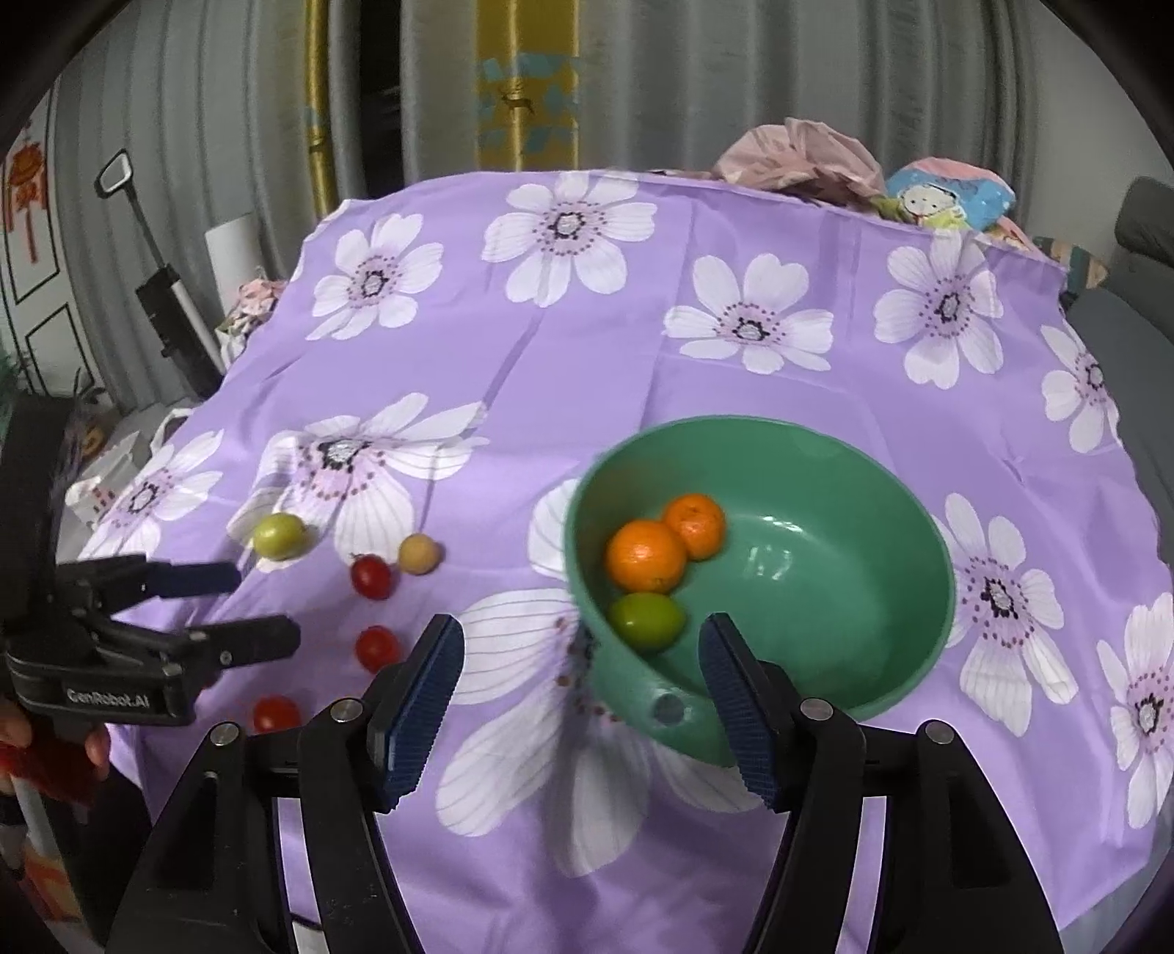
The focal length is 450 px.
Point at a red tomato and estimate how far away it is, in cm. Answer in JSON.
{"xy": [376, 647], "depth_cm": 22.1}
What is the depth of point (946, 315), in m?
0.45
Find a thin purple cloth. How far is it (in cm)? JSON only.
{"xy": [462, 339], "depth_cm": 55.0}
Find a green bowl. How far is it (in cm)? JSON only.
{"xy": [833, 574], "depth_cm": 26.6}
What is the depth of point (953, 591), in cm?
16.3
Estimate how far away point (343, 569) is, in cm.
29.0
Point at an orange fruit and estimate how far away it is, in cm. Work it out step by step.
Position in the image: (646, 558)
Edges: (605, 554), (687, 558)
Span in pixels = √((687 − 605)² + (558 − 554)²) = 82 px
Real span ≈ 4.8 cm
Depth = focal length × real span ÷ span in pixels = 450 × 4.8 ÷ 82 = 26.3 cm
